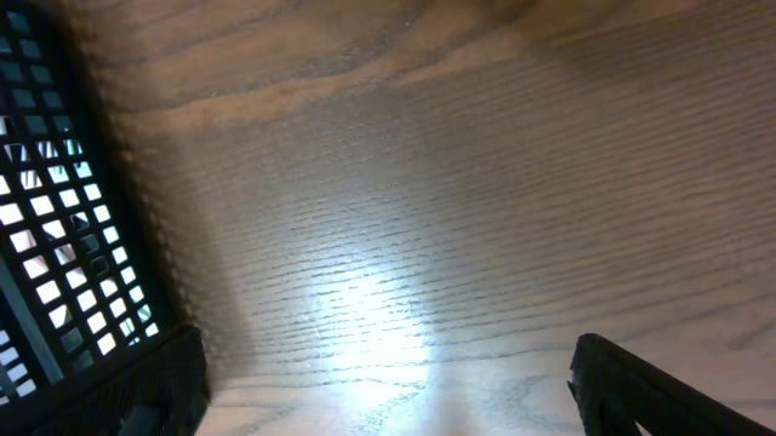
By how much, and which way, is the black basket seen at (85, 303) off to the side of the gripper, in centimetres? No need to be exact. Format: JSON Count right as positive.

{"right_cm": -15}

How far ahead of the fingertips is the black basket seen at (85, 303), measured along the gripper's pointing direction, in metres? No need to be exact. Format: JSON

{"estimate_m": 0.08}

